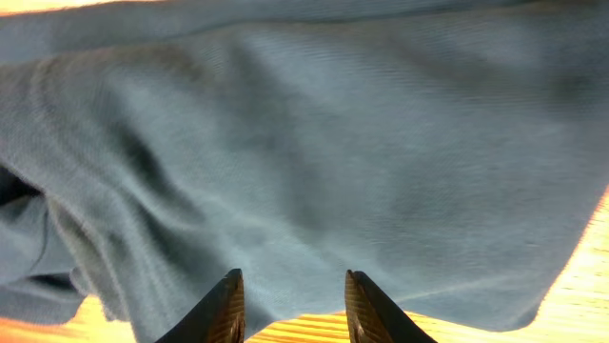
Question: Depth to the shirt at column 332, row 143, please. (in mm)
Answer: 138 millimetres

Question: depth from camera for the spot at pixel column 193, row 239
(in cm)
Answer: 16.2 centimetres

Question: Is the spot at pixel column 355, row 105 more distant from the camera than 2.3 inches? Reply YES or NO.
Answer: YES

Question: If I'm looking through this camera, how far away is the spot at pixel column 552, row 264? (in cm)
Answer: 14.3 centimetres

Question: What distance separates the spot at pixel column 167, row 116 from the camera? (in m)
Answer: 0.135 metres

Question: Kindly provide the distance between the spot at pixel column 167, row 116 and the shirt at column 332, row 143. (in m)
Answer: 0.073 metres

